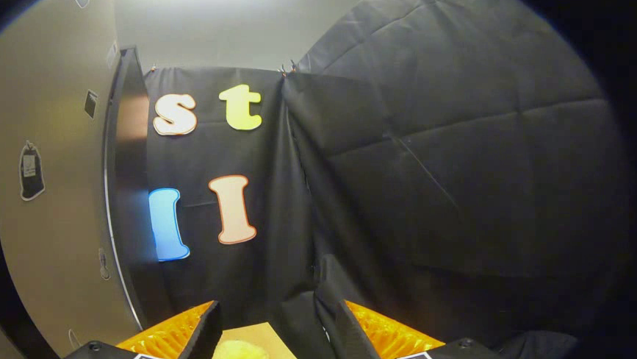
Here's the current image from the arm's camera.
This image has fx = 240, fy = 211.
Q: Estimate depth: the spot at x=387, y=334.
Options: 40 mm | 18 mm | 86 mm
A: 86 mm
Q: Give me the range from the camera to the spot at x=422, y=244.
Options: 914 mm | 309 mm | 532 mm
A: 309 mm
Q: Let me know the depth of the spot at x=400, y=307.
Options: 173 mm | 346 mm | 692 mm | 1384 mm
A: 346 mm
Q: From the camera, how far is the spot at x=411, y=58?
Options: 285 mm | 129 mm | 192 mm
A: 285 mm
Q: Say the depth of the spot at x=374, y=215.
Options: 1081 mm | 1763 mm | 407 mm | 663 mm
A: 407 mm
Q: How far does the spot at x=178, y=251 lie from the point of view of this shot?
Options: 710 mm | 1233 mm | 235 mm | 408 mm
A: 408 mm
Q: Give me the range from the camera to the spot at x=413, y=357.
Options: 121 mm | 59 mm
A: 59 mm
